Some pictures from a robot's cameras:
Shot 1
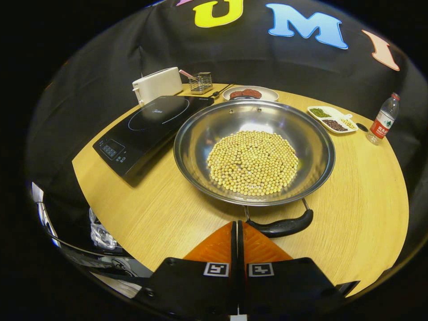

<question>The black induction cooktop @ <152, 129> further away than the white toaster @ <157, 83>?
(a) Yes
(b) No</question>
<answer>b</answer>
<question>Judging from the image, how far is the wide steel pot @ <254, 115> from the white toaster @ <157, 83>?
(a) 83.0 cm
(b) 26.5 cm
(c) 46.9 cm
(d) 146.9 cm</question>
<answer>c</answer>
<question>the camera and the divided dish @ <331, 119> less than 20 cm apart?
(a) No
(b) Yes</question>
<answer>a</answer>
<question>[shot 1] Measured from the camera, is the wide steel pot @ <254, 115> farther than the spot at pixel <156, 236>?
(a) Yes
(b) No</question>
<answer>a</answer>
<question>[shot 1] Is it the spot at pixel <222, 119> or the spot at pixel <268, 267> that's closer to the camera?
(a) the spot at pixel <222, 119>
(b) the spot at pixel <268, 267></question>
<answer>b</answer>
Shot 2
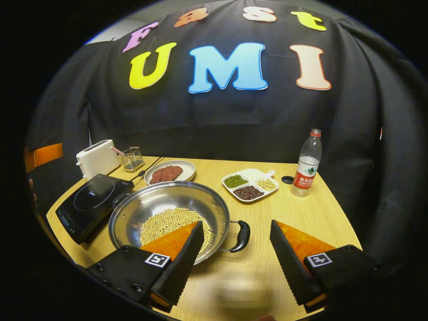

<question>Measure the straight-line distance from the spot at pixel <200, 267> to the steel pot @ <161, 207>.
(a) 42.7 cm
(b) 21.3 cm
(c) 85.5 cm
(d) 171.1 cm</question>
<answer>b</answer>
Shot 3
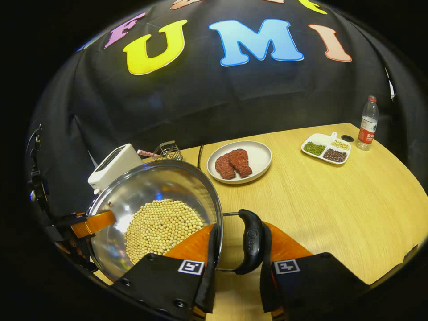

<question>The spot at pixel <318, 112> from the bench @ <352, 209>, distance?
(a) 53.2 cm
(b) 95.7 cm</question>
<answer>a</answer>
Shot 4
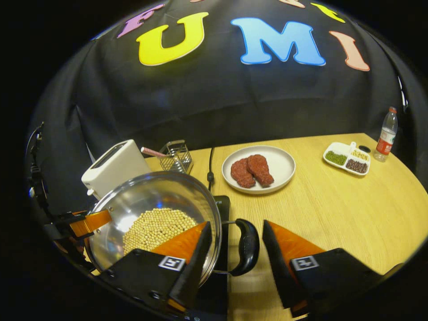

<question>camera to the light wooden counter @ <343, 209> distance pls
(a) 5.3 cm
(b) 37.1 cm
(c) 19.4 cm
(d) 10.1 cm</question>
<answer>c</answer>
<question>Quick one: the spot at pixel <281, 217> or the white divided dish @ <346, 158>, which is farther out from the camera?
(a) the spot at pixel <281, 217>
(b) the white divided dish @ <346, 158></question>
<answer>b</answer>
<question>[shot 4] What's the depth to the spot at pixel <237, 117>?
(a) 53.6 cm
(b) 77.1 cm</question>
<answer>a</answer>
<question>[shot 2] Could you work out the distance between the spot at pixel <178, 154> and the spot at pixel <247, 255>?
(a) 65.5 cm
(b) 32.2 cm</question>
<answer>a</answer>
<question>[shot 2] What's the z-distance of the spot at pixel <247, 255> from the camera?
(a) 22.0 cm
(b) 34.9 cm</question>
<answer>a</answer>
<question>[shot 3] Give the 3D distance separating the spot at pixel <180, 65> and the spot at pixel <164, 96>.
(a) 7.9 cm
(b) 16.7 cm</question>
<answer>b</answer>
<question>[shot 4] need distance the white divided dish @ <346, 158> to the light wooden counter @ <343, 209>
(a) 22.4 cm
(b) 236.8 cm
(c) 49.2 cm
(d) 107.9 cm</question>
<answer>a</answer>
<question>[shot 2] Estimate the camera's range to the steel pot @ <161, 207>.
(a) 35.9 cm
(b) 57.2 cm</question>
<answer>a</answer>
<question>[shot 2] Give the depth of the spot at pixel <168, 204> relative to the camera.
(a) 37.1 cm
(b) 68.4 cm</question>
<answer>a</answer>
